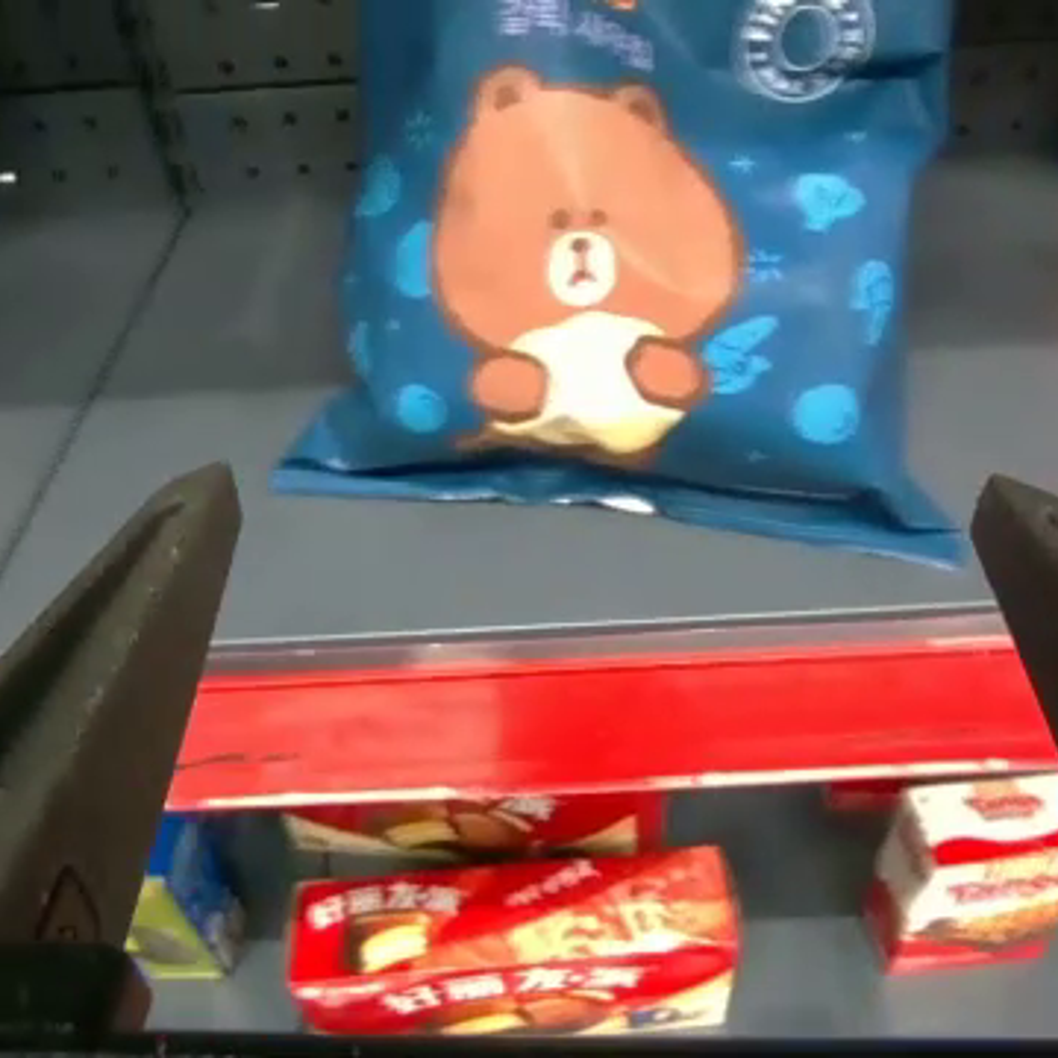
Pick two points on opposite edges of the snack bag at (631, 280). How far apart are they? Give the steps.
Actual size ≈ 14.5 cm
Endpoints: (342, 280), (900, 280)
Apparent size = 900 − 342 = 558 px
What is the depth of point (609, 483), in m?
0.27
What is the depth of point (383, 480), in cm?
27.9
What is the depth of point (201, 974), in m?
0.55
